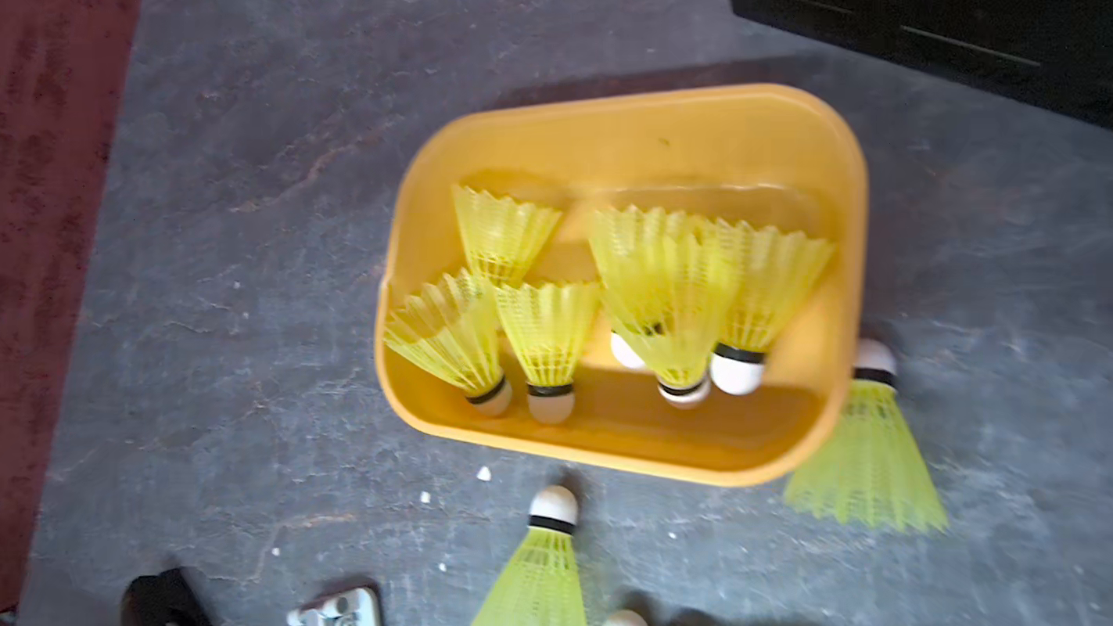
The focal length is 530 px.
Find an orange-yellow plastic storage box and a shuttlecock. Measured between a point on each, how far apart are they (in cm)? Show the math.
Orange-yellow plastic storage box: pixel (742, 152), depth ≈ 27.0 cm
Shuttlecock: pixel (450, 328), depth ≈ 26.6 cm
Difference across the image ≈ 17.0 cm
Depth difference = 27.0 − 26.6 = 0.4 cm
Distance = √(difference across the image² + depth difference²) = √(17.0² + 0.4²) = 17.0 cm
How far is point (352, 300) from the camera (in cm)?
39.8
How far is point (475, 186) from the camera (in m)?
0.330
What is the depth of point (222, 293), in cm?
45.5
